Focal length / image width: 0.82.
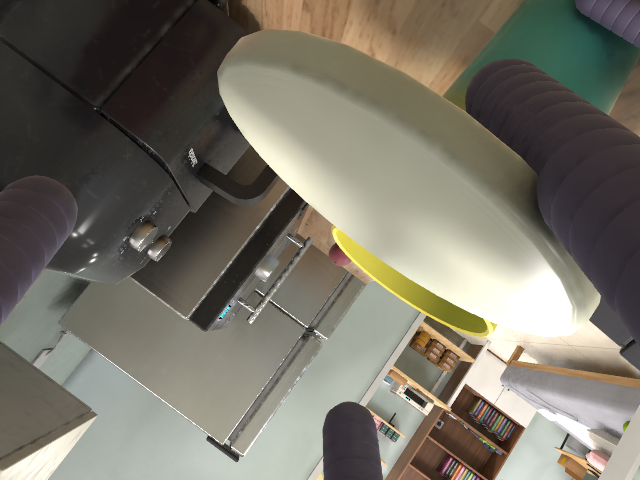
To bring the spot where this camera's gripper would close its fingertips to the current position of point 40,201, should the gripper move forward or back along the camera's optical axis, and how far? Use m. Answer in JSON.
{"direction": "back", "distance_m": 0.027}

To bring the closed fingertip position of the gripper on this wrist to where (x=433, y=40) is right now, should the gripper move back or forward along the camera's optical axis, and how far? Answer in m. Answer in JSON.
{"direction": "forward", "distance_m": 0.236}

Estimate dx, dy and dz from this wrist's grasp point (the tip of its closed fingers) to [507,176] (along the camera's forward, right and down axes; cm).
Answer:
(-6.6, 3.2, -1.2)

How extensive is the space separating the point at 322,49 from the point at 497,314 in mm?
79

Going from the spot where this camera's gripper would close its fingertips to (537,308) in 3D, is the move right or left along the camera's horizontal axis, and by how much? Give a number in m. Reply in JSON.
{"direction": "right", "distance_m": 0.049}

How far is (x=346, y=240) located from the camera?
0.284 metres

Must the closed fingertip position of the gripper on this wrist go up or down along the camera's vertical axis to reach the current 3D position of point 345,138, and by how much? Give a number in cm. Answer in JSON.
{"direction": "up", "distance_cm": 2.1}

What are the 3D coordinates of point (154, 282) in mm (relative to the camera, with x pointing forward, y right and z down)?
(751, -235, 60)

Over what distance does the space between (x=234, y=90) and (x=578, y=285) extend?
76 mm

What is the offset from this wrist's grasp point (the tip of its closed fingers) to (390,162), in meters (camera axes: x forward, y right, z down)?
(-0.052, 0.018, -0.016)

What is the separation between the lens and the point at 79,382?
6.803ft

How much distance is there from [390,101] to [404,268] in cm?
8.2

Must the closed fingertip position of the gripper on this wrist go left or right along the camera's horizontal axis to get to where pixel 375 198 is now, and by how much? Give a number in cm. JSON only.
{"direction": "right", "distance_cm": 1.8}

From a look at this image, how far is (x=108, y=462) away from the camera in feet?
6.701

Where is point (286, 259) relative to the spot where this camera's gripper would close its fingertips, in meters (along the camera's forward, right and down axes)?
(1.321, -0.087, 0.051)

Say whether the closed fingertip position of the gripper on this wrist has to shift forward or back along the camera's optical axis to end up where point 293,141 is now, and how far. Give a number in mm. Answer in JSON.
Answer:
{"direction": "back", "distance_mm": 26}

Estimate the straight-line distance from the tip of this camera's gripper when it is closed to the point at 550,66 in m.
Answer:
0.173

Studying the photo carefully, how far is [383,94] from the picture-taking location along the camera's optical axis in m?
0.076

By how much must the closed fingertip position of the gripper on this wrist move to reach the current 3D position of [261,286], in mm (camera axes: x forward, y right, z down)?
(1302, -153, 123)

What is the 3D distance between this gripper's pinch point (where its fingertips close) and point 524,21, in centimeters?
19.8
